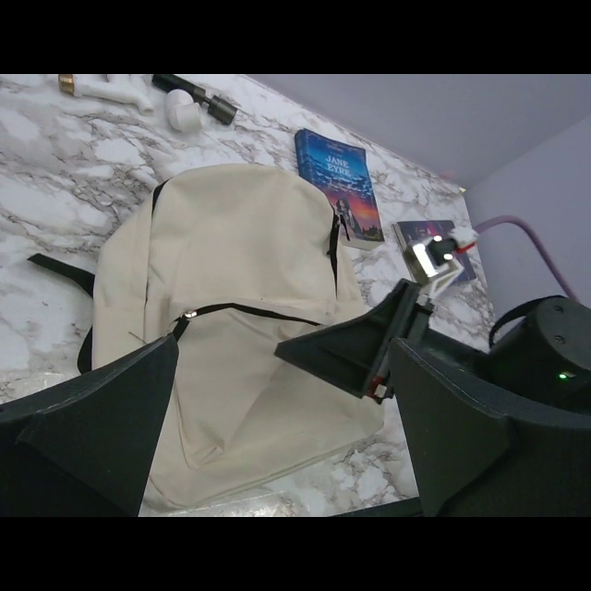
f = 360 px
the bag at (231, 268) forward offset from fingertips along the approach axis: 236 mm.
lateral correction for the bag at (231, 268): 76 mm to the left.
